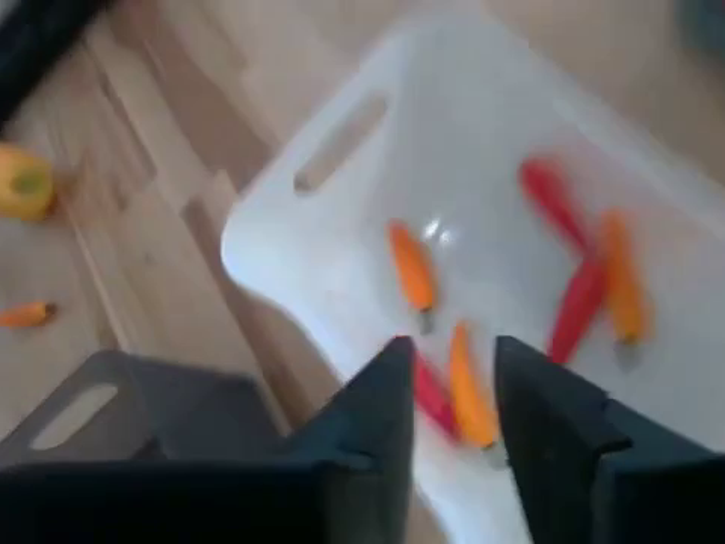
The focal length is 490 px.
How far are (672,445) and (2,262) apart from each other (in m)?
0.51

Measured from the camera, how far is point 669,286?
7.67 inches

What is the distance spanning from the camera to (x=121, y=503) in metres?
0.04

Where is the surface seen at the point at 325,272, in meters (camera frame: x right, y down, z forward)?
(-0.019, 0.000, 0.261)

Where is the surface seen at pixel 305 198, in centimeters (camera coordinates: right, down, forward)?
(-2.5, -3.4, 22.9)

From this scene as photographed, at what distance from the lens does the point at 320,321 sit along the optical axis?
0.23 m

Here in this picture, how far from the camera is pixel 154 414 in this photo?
0.21 metres

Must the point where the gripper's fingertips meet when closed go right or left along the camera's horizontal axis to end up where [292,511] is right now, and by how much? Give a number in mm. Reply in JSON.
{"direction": "left", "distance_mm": 28}

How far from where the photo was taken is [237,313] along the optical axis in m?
0.31

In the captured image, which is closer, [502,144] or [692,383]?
[692,383]

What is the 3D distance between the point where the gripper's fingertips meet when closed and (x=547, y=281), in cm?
12.7

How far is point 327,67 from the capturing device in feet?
1.02

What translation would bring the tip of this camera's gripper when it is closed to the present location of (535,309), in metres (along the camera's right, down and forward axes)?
(0.057, -0.002, 0.110)

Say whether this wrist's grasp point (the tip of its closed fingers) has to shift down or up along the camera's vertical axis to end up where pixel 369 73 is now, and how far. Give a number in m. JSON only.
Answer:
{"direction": "up", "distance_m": 0.098}

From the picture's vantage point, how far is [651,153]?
0.21 meters

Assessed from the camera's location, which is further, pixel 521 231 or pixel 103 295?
pixel 103 295

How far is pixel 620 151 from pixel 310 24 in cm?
21.4

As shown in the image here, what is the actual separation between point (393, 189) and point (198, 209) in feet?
0.50

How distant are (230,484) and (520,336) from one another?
7.95 inches

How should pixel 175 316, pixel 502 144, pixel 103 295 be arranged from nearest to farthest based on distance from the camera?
pixel 502 144 < pixel 175 316 < pixel 103 295

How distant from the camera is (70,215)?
40.4 cm

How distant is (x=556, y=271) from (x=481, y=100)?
9.2 centimetres

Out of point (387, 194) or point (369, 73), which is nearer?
point (369, 73)

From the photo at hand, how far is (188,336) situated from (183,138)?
141 mm

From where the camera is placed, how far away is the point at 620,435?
2.37 inches

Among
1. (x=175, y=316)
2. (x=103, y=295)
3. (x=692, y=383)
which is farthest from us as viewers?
(x=103, y=295)

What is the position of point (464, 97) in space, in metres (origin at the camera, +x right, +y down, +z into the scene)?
(0.047, -0.080, 0.221)
